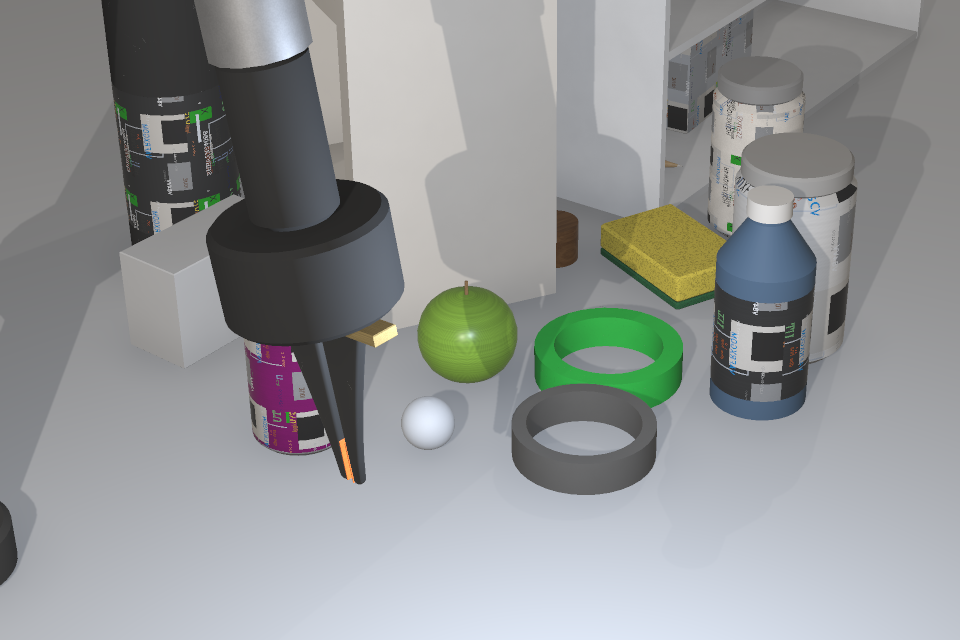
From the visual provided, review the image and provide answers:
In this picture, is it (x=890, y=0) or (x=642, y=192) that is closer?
(x=642, y=192)

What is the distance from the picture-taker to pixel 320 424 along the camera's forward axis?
1.24 metres

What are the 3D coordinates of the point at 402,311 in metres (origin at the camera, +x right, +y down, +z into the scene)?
(-0.057, -0.006, 1.390)

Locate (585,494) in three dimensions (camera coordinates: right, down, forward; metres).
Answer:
(0.067, 0.111, 1.213)

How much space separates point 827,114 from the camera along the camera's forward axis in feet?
5.61

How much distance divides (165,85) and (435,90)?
20.6cm

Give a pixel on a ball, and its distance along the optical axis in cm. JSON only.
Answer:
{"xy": [428, 423], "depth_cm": 123.8}

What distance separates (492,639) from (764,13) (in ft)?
3.23

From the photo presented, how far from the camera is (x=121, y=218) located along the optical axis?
1.56 m

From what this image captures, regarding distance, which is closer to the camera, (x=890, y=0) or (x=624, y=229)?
(x=624, y=229)

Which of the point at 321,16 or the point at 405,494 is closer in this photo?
the point at 405,494

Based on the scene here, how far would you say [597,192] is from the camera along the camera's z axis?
60.97 inches

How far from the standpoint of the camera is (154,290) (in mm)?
1336

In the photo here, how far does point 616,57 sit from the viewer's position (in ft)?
4.85

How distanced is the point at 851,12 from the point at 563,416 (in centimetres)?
77.6

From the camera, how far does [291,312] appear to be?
839 mm

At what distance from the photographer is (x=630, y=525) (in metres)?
1.18

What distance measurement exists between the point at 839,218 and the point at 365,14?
0.35 meters
